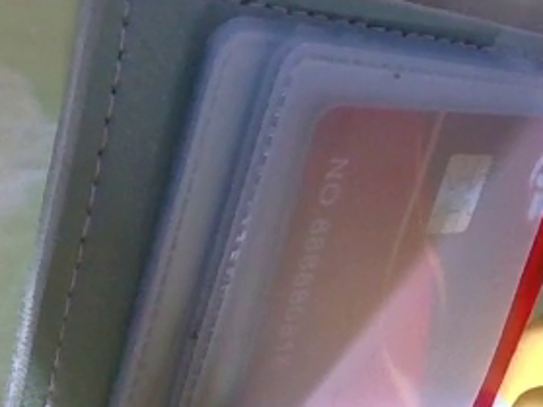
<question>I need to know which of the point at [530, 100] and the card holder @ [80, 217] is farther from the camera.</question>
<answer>That's the point at [530, 100].</answer>
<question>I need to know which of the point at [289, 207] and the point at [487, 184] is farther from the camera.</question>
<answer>That's the point at [487, 184].</answer>
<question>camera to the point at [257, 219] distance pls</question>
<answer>Its depth is about 83 mm.</answer>
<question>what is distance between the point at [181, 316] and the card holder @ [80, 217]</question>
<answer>That's roughly 16 mm.</answer>
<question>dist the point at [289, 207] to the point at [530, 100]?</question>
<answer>42 mm</answer>
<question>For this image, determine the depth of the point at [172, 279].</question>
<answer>The camera is 82 mm from the point at [172, 279].</answer>
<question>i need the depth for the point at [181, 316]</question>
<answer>I'd say 85 mm.</answer>
